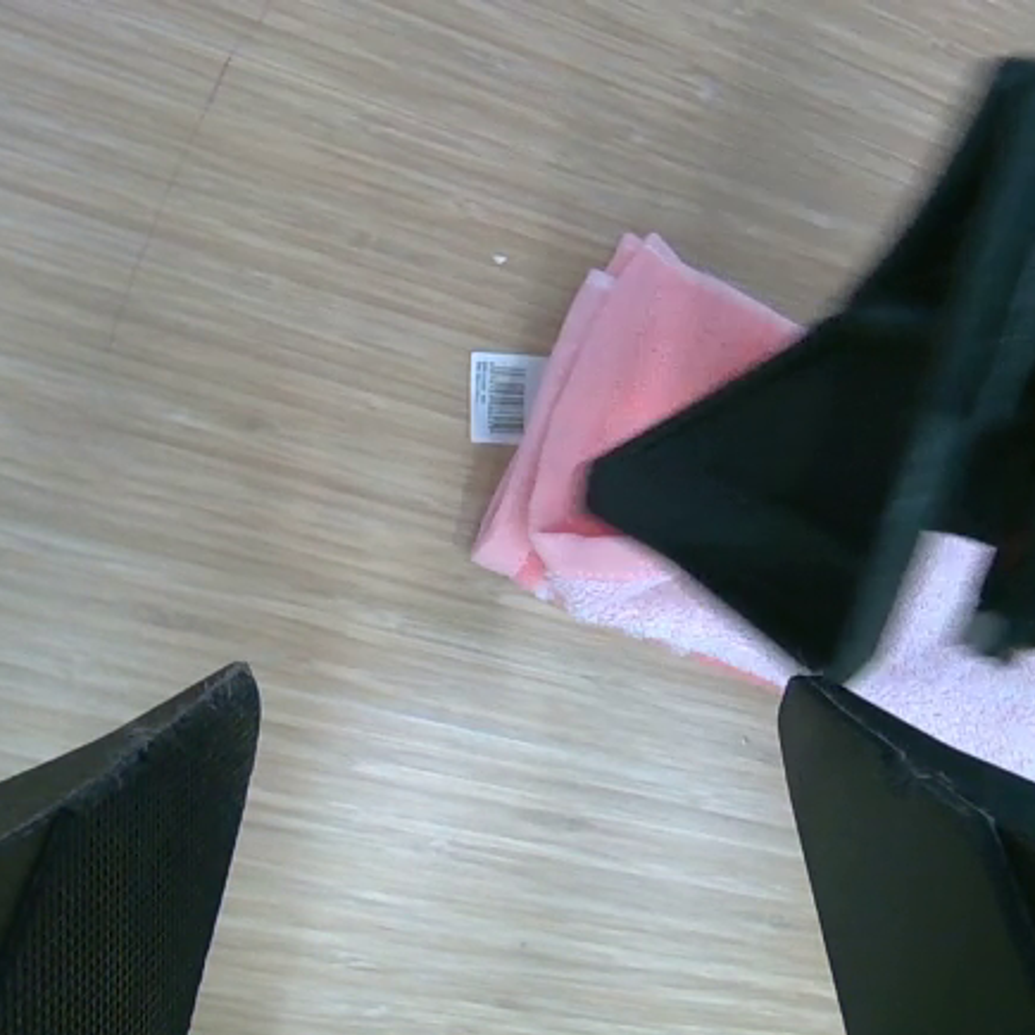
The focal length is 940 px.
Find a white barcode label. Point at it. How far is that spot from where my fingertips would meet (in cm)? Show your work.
Where the fingertips would meet: pixel (528, 691), depth: about 14.9 cm
White barcode label: pixel (507, 379), depth: about 32.0 cm
Ahead = object depth - fingertip depth = 32.0 - 14.9 = 17.1 cm
Right of the fingertips: about -1.1 cm
Down from the fingertips: about -8.6 cm
Straight-line distance = sqrt(ahead^2 + right^2 + down^2) = sqrt(17.1^2 + (-1.1)^2 + (-8.6)^2) = 19.2 cm
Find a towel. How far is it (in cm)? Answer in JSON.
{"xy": [655, 334], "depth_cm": 31.9}
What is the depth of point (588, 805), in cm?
33.6
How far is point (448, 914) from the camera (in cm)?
32.7
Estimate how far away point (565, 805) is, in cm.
33.4
